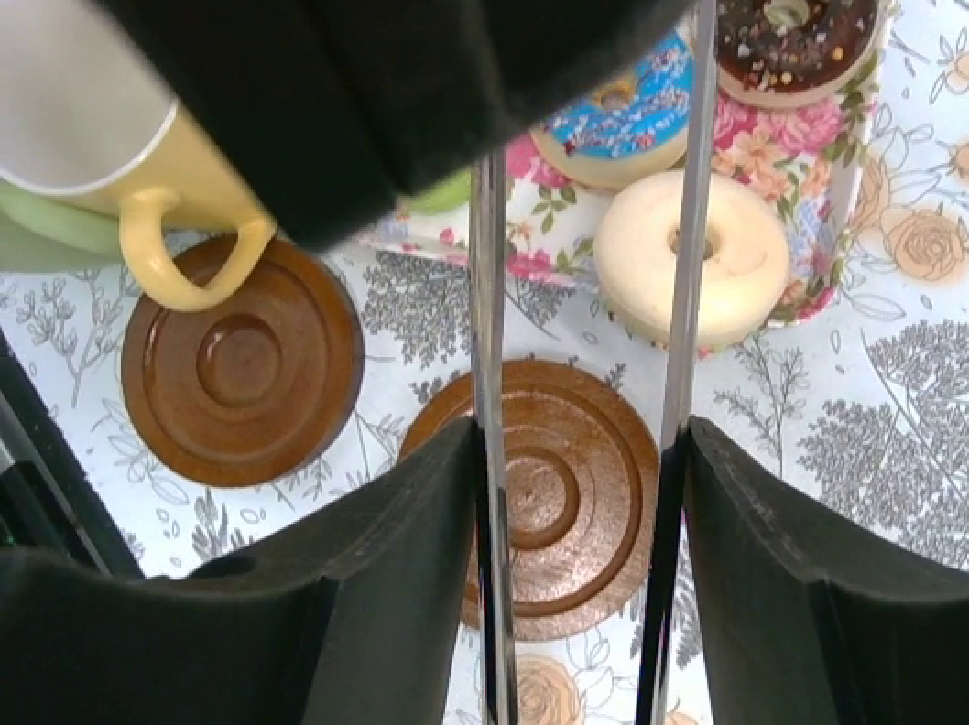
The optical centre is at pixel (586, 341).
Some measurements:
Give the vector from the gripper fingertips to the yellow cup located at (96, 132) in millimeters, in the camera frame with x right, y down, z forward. (-182, -97, 117)
